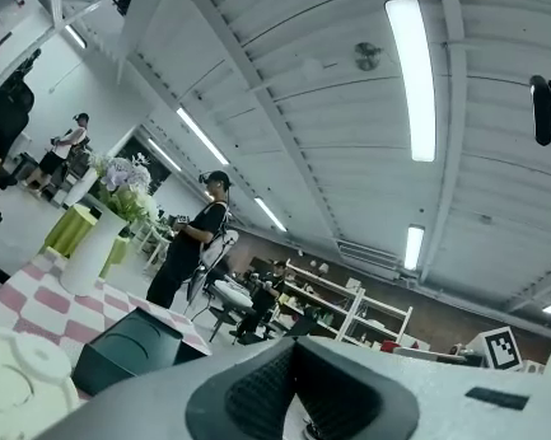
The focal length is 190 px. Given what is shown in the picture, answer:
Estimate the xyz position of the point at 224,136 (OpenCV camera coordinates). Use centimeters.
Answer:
(-97.6, -160.0, 355.1)

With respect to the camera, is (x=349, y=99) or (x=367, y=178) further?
(x=367, y=178)

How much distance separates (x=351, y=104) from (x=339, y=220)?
2442mm

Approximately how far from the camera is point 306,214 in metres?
4.33

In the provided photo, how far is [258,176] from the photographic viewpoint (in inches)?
162.25

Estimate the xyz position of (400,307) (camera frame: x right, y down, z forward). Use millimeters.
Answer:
(2602, 1788, 3283)

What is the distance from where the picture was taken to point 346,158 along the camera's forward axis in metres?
2.42

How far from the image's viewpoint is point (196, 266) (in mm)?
1584

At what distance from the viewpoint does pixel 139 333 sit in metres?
0.32

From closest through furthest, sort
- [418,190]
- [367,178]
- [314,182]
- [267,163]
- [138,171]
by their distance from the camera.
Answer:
[138,171]
[418,190]
[367,178]
[314,182]
[267,163]

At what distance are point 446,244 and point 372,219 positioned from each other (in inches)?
51.66

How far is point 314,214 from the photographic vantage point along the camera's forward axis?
13.440 ft

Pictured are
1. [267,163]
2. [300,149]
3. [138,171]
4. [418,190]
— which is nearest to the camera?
[138,171]

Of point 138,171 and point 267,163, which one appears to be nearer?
point 138,171

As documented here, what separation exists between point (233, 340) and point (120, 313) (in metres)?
2.94

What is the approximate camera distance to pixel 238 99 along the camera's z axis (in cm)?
251.5

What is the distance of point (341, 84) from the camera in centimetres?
165.2

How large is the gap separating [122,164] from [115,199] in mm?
85

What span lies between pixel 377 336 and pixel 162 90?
6.15m

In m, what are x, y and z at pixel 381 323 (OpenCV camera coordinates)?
(2.040, 1.990, 3.073)

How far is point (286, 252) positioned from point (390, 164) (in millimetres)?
3370

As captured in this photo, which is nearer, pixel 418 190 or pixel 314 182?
pixel 418 190

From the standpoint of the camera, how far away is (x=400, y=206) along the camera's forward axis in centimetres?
248.8
